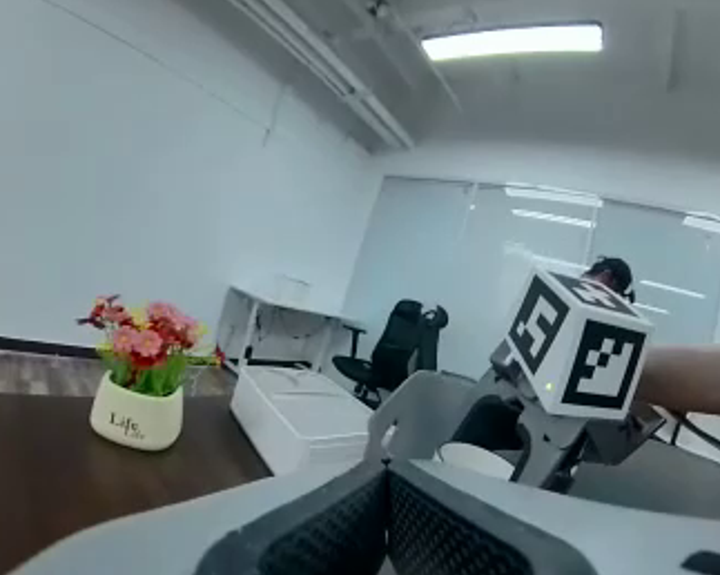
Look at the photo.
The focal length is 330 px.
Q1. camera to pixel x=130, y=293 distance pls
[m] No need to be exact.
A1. ~2.19 m.

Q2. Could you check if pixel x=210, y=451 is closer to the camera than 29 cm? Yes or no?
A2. No.

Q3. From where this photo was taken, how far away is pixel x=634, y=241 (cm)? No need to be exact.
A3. ~209 cm.

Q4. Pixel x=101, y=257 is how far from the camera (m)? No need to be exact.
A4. ~1.99 m.

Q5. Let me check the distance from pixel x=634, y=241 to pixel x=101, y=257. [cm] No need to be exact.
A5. ~383 cm.

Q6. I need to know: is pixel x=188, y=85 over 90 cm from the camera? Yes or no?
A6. Yes.

